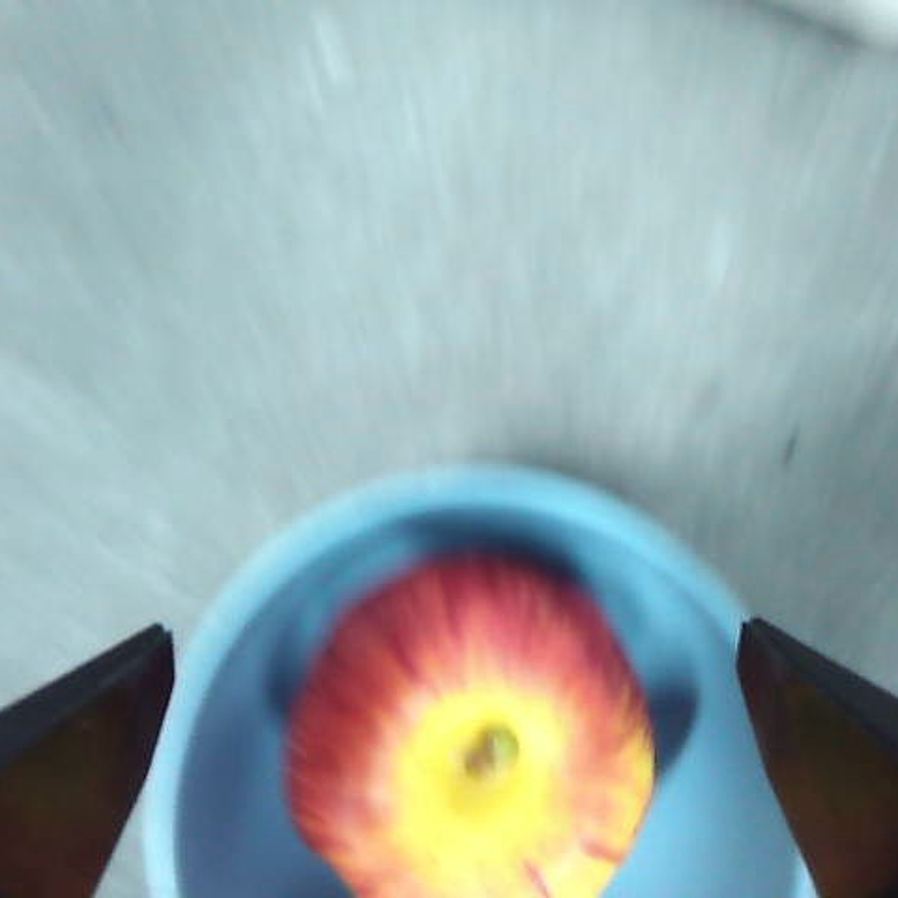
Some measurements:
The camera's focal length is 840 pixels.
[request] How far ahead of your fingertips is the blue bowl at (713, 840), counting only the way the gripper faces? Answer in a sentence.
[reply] That'd be 29 mm.
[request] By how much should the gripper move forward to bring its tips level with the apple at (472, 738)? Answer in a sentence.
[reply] The apple at (472, 738) is 17 mm ahead.
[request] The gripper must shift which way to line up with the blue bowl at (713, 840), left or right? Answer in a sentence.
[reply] For the blue bowl at (713, 840), it's right.
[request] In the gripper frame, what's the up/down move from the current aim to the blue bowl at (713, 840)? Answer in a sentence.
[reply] Nudge it 67 mm down.
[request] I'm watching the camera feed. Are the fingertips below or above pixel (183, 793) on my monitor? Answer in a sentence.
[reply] In the image, the fingertips are above pixel (183, 793).
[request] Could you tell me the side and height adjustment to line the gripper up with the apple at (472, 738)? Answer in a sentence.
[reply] Go 2 mm to the right and 31 mm down.
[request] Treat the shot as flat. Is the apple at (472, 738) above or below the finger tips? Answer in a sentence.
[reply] The apple at (472, 738) appears below the finger tips in the shot.
